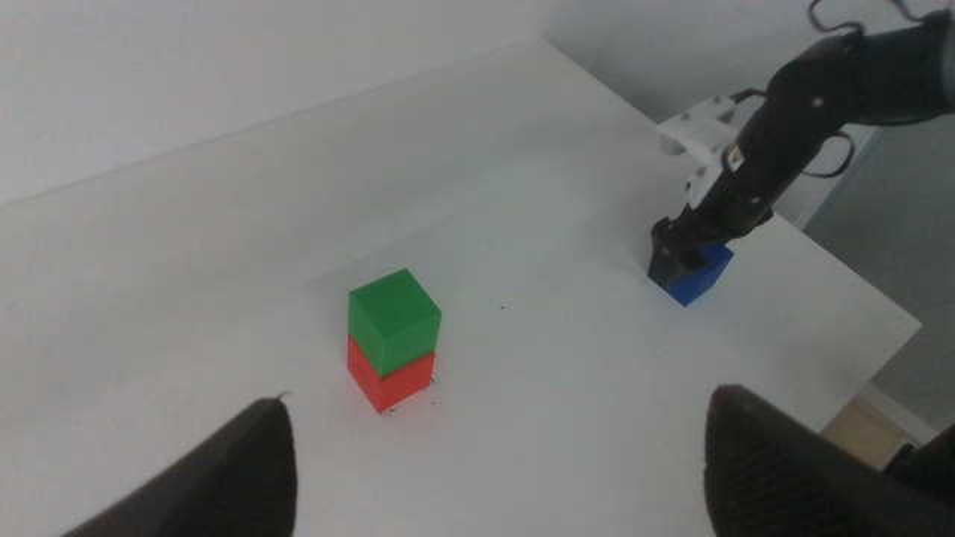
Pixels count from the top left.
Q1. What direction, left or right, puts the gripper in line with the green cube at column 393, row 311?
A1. Left.

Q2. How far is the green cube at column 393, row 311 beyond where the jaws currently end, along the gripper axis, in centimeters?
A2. 33.5cm.

